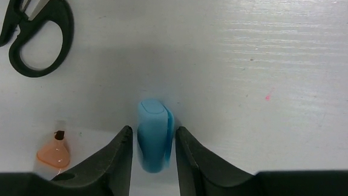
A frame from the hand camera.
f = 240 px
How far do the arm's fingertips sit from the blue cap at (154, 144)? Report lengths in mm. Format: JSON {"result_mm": 15}
